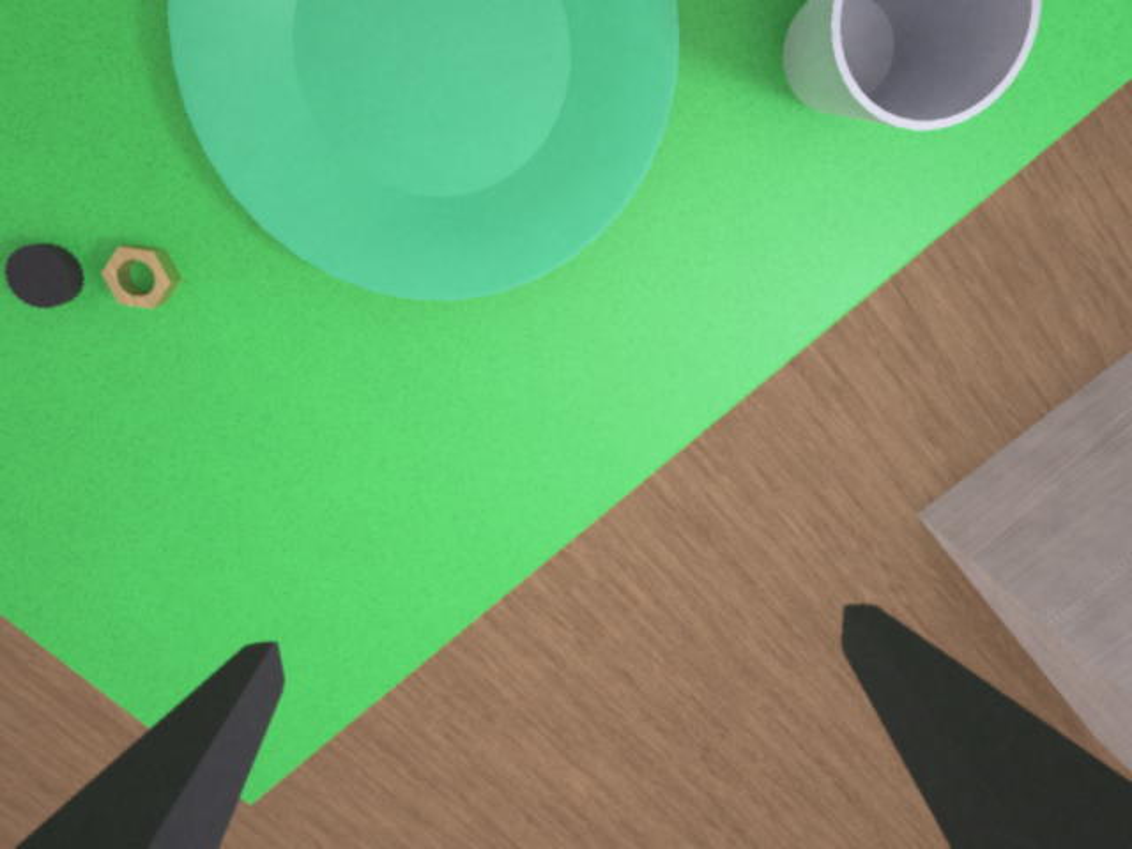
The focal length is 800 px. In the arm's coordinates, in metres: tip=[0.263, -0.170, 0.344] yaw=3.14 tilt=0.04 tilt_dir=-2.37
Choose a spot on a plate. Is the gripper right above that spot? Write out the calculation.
Plate: at (428, 128)
Spot straight below the gripper: (525, 297)
Offset right in the image ≈ -0.038 m
Offset up in the image ≈ 0.079 m
Image right, in the arm's axes = (cos(yaw), sin(yaw)) = (cos(3.14), sin(3.14)) = (-1.000, 0.002)
Image up, in the arm's axes = (-sin(yaw), cos(yaw)) = (-0.002, -1.000)
Move = offset right * image right + offset up * image up = -0.038 * (-1.000, 0.002) + 0.079 * (-0.002, -1.000) = (0.038, -0.079) m
Target = tip + move = (0.263, -0.170) + (0.038, -0.079) = (0.301, -0.249) m
Distance to move = sqrt(0.038^2 + (-0.079)^2) = 0.088 m
Lined up (within 0.02 m)? 0.088 >= 0.02, so no
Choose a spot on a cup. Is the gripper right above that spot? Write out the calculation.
Cup: at (908, 57)
Spot straight below the gripper: (525, 297)
Offset right in the image ≈ 0.174 m
Offset up in the image ≈ 0.096 m
Image right, in the arm's axes = (cos(yaw), sin(yaw)) = (cos(3.14), sin(3.14)) = (-1.000, 0.002)
Image up, in the arm's axes = (-sin(yaw), cos(yaw)) = (-0.002, -1.000)
Move = offset right * image right + offset up * image up = 0.174 * (-1.000, 0.002) + 0.096 * (-0.002, -1.000) = (-0.174, -0.096) m
Target = tip + move = (0.263, -0.170) + (-0.174, -0.096) = (0.089, -0.266) m
Distance to move = sqrt((-0.174)^2 + (-0.096)^2) = 0.199 m
Lined up (within 0.02 m)? 0.199 >= 0.02, so no
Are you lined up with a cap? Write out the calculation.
Cap: at (45, 275)
Spot straight below the gripper: (525, 297)
Offset right in the image ≈ -0.213 m
Offset up in the image ≈ 0.026 m
Image right, in the arm's axes = (cos(yaw), sin(yaw)) = (cos(3.14), sin(3.14)) = (-1.000, 0.002)
Image up, in the arm's axes = (-sin(yaw), cos(yaw)) = (-0.002, -1.000)
Move = offset right * image right + offset up * image up = -0.213 * (-1.000, 0.002) + 0.026 * (-0.002, -1.000) = (0.213, -0.026) m
Target = tip + move = (0.263, -0.170) + (0.213, -0.026) = (0.476, -0.196) m
Distance to move = sqrt(0.213^2 + (-0.026)^2) = 0.215 m
Lined up (within 0.02 m)? 0.215 >= 0.02, so no
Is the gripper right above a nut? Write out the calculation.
Nut: at (126, 283)
Spot straight below the gripper: (525, 297)
Offset right in the image ≈ -0.181 m
Offset up in the image ≈ 0.019 m
Image right, in the arm's axes = (cos(yaw), sin(yaw)) = (cos(3.14), sin(3.14)) = (-1.000, 0.002)
Image up, in the arm's axes = (-sin(yaw), cos(yaw)) = (-0.002, -1.000)
Move = offset right * image right + offset up * image up = -0.181 * (-1.000, 0.002) + 0.019 * (-0.002, -1.000) = (0.181, -0.019) m
Target = tip + move = (0.263, -0.170) + (0.181, -0.019) = (0.444, -0.189) m
Distance to move = sqrt(0.181^2 + (-0.019)^2) = 0.182 m
Lined up (within 0.02 m)? 0.182 >= 0.02, so no
